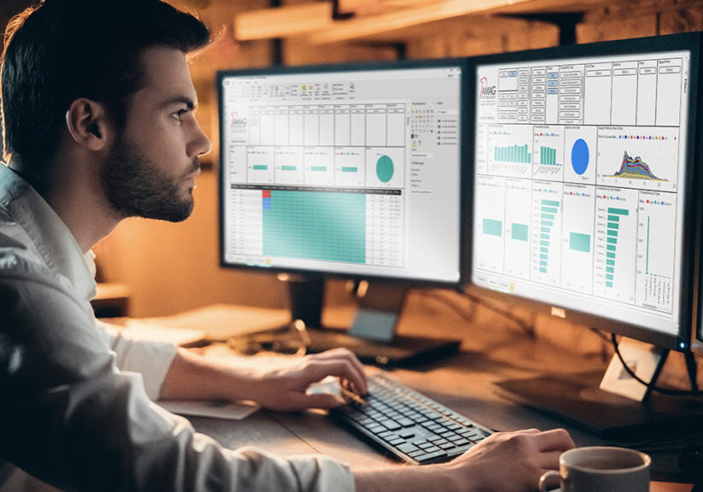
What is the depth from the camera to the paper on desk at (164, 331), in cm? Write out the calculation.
Edges: (122, 326), (205, 339)
Real size across the line of sight ~ 17.5 cm
Size in the image = sqrt((205 - 122)**2 + (339 - 326)**2) = 84 px
Focal length ~ 830 px
Distance from the camera = focal length * real size / size in the image = 830 * 17.5 / 84 = 172.9 cm
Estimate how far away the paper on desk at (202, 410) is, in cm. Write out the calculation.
Edges: (158, 404), (258, 409)
Real size across the line of sight ~ 15.7 cm
Size in the image = sqrt((258 - 158)**2 + (409 - 404)**2) = 100 px
Distance from the camera = focal length * real size / size in the image = 830 * 15.7 / 100 = 130.3 cm
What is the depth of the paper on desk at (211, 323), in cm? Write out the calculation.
Edges: (148, 320), (291, 320)
Real size across the line of sight ~ 32.1 cm
Size in the image = 291 - 148 = 143 px
Distance from the camera = focal length * real size / size in the image = 830 * 32.1 / 143 = 186.3 cm
